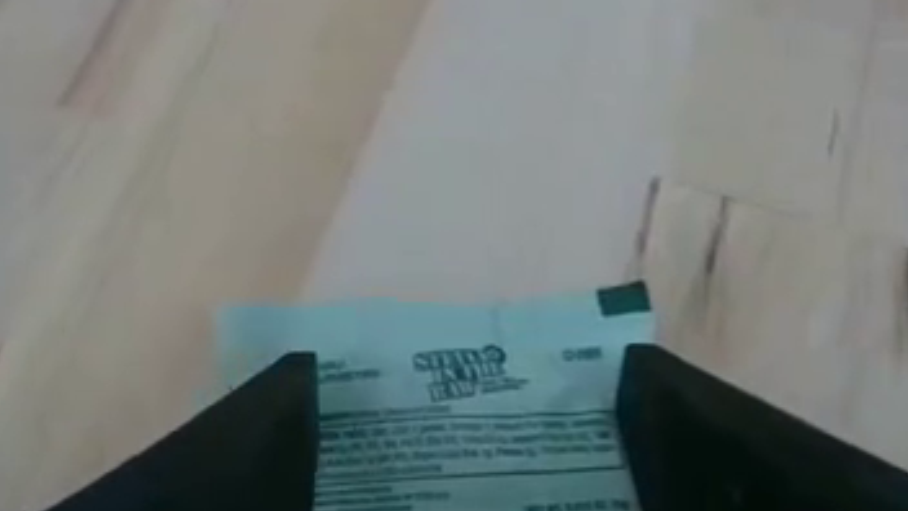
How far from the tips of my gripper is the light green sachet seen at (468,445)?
about 1.7 cm
